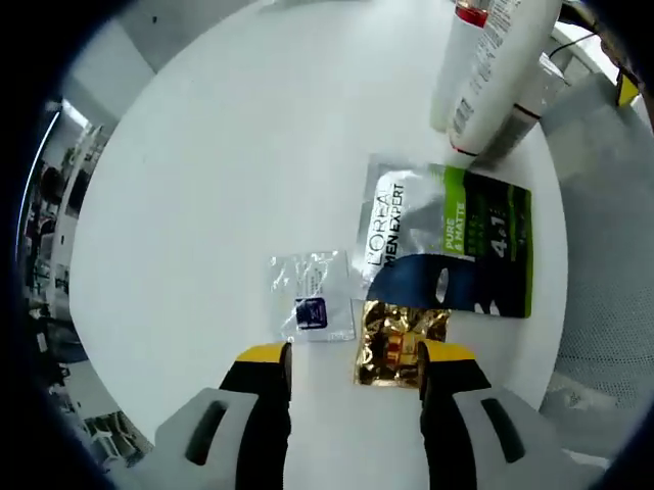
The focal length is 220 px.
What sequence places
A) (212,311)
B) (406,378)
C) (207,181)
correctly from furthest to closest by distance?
(207,181), (212,311), (406,378)

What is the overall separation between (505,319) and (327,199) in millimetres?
173

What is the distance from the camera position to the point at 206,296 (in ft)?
0.52

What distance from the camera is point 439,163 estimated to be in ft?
0.53

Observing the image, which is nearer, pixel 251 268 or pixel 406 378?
pixel 406 378

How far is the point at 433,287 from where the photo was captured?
0.468 feet

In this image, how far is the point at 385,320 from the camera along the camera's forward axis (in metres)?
0.14

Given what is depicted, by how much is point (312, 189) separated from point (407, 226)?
79 mm

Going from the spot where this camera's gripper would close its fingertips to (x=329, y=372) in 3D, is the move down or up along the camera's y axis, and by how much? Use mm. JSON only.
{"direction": "down", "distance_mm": 37}

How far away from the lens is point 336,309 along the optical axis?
0.483 feet

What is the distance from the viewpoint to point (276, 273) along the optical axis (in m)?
0.16

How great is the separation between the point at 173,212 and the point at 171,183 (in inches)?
1.85

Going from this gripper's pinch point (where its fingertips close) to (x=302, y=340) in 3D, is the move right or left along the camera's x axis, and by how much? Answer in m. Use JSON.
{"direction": "left", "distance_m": 0.030}

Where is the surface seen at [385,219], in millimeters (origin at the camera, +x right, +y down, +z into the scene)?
(27, -23, 155)

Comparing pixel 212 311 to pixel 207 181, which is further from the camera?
pixel 207 181

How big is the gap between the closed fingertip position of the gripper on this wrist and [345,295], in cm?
3.1

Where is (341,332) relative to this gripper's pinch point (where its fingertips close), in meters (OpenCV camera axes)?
(-0.002, 0.006, 0.020)

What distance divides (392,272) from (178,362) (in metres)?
0.23

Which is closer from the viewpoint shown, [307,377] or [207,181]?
[307,377]

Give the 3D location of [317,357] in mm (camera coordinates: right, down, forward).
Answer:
(-23, 77, 142)

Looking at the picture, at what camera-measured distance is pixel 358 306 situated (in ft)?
0.48

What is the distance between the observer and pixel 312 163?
0.561 ft

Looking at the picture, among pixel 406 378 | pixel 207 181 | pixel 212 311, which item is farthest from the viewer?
pixel 207 181

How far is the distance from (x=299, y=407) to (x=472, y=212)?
0.673 ft

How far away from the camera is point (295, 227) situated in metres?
0.16

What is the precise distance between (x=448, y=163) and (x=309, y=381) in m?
0.20

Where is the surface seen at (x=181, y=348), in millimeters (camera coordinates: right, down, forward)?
(-165, 96, 150)
